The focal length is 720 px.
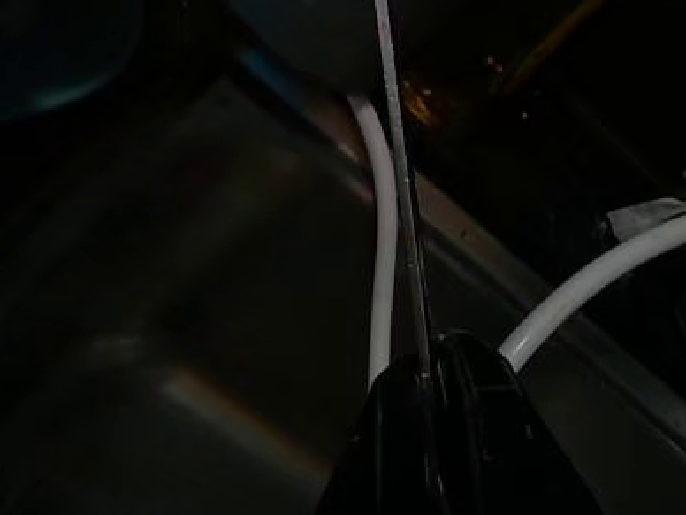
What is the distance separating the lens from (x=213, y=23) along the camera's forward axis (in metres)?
0.359

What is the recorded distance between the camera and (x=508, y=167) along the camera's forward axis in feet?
1.443

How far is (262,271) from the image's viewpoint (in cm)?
39.9

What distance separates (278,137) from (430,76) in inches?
4.05

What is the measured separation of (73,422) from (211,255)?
0.386 feet

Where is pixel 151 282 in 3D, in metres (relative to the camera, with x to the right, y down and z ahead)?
(-0.102, 0.013, 0.386)

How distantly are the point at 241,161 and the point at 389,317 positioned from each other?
11.2 centimetres

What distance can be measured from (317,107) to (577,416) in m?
0.250

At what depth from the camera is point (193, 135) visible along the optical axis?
0.343 meters

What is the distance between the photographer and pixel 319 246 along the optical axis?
15.44 inches

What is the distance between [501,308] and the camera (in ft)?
1.352

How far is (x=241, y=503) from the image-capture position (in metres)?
0.433

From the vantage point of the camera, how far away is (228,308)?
413 mm

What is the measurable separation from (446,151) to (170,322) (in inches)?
7.45

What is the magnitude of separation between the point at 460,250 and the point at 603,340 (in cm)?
11.3

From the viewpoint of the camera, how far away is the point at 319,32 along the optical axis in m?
0.340

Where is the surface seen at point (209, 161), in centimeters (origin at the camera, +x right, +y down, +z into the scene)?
(-6.5, -4.8, 35.2)

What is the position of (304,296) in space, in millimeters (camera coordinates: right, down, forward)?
(-21, 21, 410)
